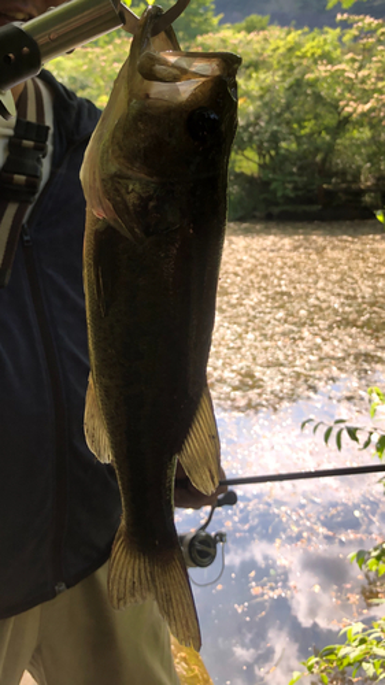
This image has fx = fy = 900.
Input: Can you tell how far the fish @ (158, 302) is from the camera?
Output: Looks like 54.9 cm.
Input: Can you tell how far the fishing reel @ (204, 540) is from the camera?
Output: Looks like 110.7 cm.
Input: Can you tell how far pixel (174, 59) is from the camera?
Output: Looks like 52.6 cm.
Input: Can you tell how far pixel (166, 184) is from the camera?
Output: Looks like 54.1 cm.
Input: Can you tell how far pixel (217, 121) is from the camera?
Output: Looks like 53.5 cm.
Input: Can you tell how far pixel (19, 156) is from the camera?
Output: Looks like 72.0 cm.
